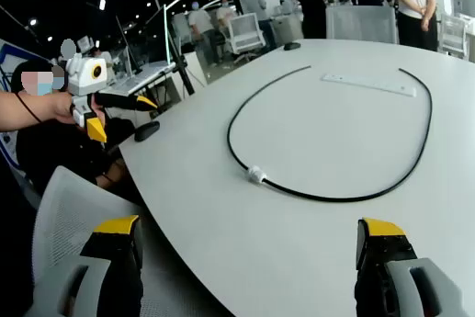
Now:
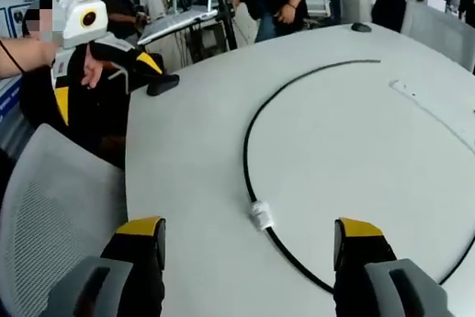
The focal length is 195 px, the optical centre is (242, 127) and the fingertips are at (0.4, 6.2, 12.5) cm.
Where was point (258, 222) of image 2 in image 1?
[255, 179]
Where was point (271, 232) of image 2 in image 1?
[267, 181]
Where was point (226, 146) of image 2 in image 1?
[215, 150]
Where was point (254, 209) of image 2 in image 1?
[250, 172]
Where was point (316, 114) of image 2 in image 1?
[271, 113]
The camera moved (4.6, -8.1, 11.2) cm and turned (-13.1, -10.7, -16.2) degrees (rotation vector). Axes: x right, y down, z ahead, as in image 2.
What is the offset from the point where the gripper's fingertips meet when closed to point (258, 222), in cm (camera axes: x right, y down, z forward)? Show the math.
Same point in image 1: (255, 179)
Lens distortion: too large to triangulate
Depth ≈ 19.7 cm
Right of the camera ≈ 1.7 cm
Down from the camera ≈ 10.5 cm
From the fingertips = (right, down, depth) - fingertips = (1.7, 10.5, 19.7) - (0.4, 6.2, 12.5) = (1.3, 4.3, 7.2) cm
Between the fingers? no
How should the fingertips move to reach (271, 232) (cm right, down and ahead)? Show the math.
Same point in image 1: (267, 181)
Lens distortion: too large to triangulate
Depth ≈ 18.6 cm
Right of the camera ≈ 3.1 cm
Down from the camera ≈ 11.3 cm
From the fingertips = (right, down, depth) - fingertips = (3.1, 11.3, 18.6) - (0.4, 6.2, 12.5) = (2.7, 5.1, 6.1) cm
Between the fingers? no
